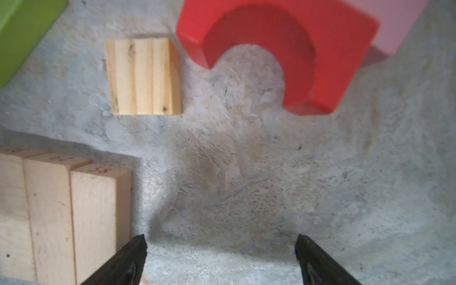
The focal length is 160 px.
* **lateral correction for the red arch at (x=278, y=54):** right: 28 mm
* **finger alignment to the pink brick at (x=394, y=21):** right: 68 mm; up: 102 mm
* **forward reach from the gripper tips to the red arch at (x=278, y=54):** 24 mm
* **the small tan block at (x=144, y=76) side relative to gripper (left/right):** left
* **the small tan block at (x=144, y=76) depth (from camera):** 71 mm
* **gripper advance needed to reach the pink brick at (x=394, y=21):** 14 mm
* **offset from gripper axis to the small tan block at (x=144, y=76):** left: 33 mm; up: 84 mm
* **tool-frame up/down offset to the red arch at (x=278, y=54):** up: 93 mm
